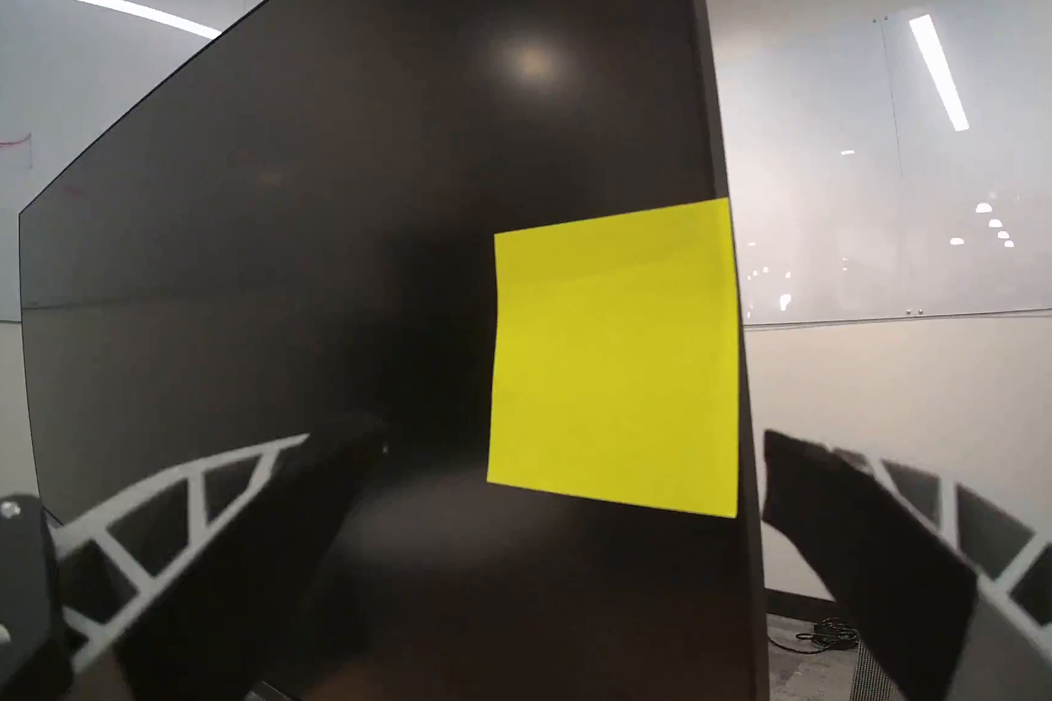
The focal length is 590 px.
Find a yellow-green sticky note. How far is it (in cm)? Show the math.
Pixel: (617, 359)
Edge pixels: (613, 503), (622, 214)
Span in the image = sqrt((622 - 613)**2 + (503 - 214)**2) = 289 px
Real span ~ 7.7 cm
Distance = focal length * real span / span in the image = 590 * 7.7 / 289 = 15.7 cm
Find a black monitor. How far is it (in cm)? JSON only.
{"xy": [345, 275], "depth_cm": 22.5}
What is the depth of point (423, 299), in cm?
20.1
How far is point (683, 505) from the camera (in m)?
0.142
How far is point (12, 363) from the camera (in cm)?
123.5
